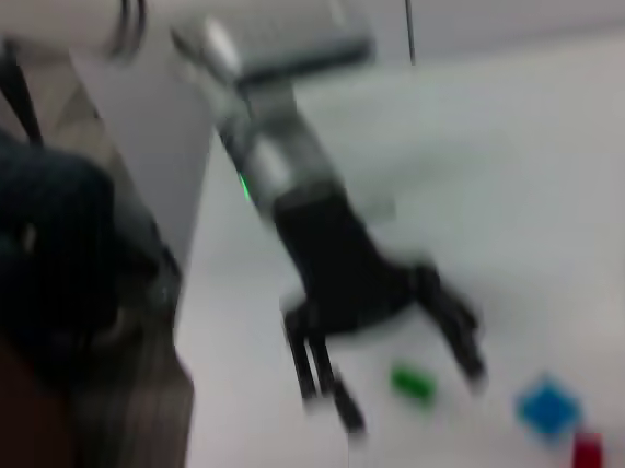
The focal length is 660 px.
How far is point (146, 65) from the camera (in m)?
0.779
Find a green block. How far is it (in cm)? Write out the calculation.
Position in the image: (412, 384)
Opposite edges: (391, 372), (433, 392)
Apparent span = √((433 − 391)² + (392 − 372)²) = 47 px
Real span ≈ 3.2 cm
Depth = focal length × real span ÷ apparent span = 660 × 3.2 ÷ 47 = 44.9 cm
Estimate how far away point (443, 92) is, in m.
0.732
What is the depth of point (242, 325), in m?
0.526
